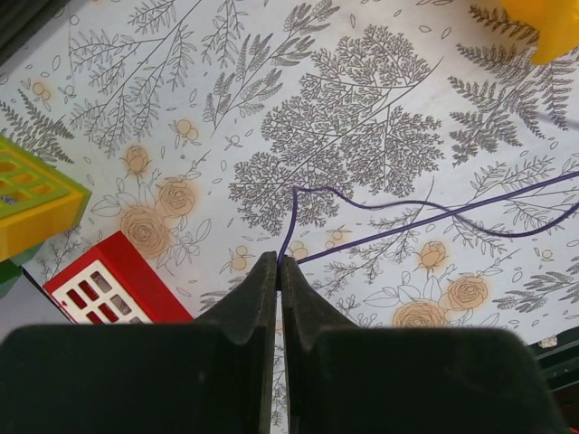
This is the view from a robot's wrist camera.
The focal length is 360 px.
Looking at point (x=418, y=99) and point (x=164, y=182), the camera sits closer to point (x=418, y=99).
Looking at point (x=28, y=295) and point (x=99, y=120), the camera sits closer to point (x=99, y=120).
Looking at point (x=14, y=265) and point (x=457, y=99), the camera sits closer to point (x=457, y=99).
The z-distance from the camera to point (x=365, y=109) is 22 centimeters.
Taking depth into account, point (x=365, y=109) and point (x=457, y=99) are 5 centimeters apart.
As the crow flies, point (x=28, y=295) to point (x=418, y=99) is 36 centimeters.
